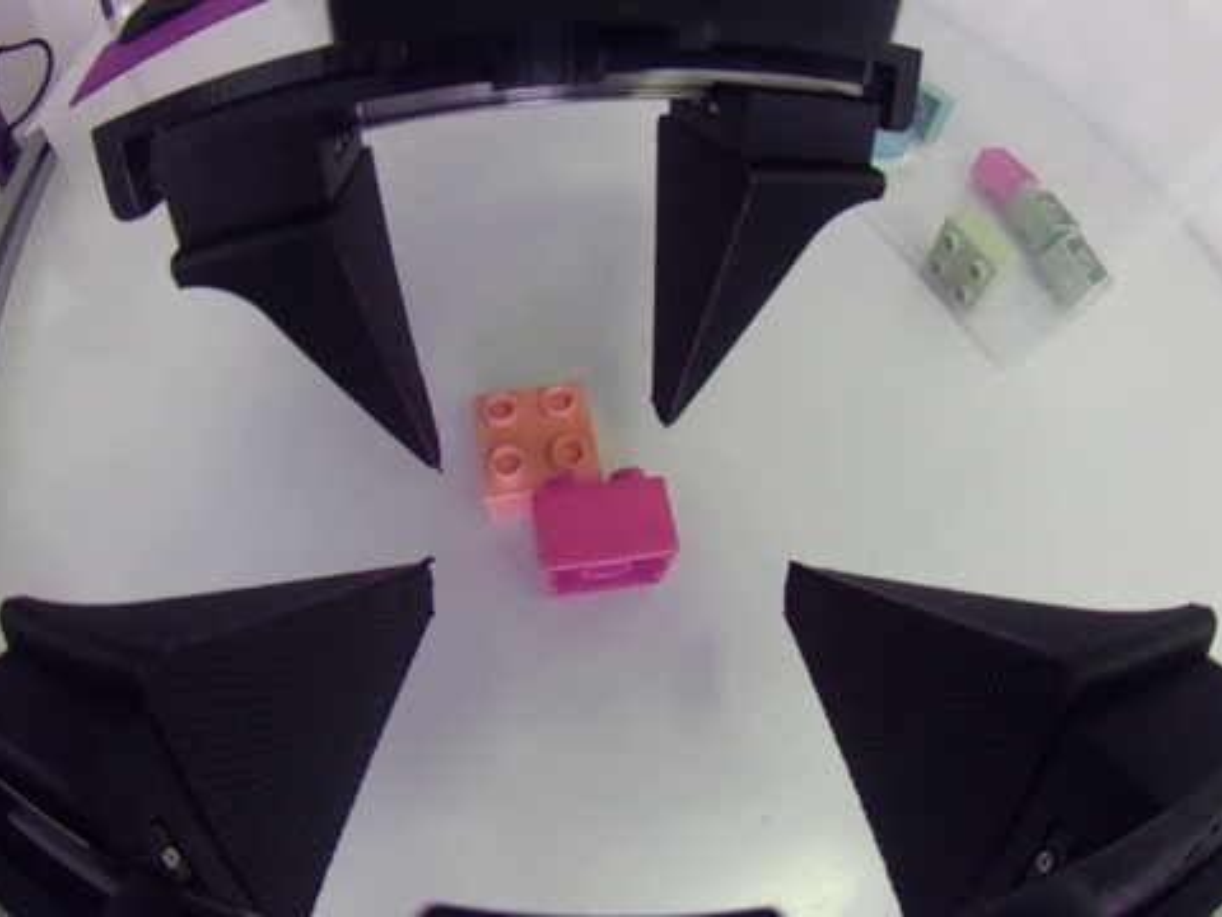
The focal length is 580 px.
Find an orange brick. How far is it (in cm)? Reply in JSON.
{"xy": [533, 421], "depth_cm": 15.5}
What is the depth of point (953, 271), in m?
0.205
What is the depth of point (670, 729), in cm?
13.6
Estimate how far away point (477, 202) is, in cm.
22.4
